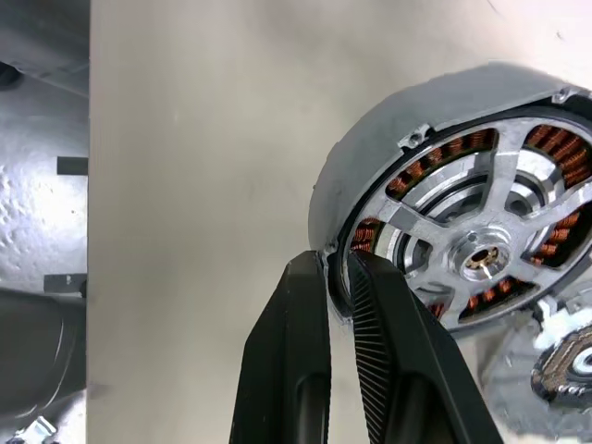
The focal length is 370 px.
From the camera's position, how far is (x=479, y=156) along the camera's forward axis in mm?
87

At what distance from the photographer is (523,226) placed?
95 mm

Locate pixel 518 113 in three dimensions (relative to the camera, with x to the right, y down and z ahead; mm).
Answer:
(49, -24, 80)

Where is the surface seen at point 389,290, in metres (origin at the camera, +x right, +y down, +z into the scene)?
(0.019, 0.013, 0.073)

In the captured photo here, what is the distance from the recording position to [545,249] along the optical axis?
0.103 meters

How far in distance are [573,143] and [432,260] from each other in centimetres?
4.3

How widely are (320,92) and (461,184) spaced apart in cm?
10.6

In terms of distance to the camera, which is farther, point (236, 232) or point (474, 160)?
point (236, 232)

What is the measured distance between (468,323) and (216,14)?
162 mm

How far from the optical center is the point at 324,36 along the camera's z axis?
17.5 centimetres

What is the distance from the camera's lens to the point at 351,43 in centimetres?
17.7

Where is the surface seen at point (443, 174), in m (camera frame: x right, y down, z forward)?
(0.036, -0.012, 0.088)

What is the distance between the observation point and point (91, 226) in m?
0.153

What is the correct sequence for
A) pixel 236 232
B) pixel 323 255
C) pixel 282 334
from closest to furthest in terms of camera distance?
pixel 282 334 < pixel 323 255 < pixel 236 232

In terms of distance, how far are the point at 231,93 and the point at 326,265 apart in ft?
0.356

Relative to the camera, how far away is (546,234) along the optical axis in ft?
0.331

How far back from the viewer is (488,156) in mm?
86

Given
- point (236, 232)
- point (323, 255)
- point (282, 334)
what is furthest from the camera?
point (236, 232)

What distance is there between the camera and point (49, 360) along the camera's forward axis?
27.0 cm

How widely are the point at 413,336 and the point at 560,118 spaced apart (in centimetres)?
6.0

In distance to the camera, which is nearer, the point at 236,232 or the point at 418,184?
the point at 418,184
